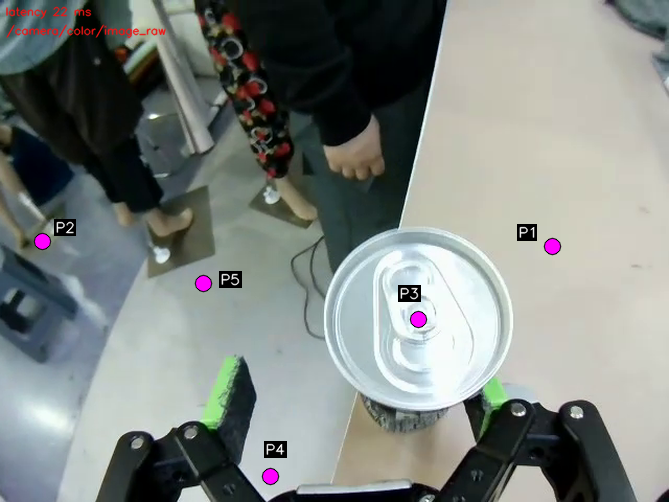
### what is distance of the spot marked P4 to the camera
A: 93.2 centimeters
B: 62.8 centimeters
A

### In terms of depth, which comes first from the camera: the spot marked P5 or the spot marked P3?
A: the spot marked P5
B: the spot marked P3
B

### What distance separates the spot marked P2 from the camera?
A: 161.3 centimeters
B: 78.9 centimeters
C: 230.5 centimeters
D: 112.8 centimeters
A

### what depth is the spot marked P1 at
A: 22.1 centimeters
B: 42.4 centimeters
A

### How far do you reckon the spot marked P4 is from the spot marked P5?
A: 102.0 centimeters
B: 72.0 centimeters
B

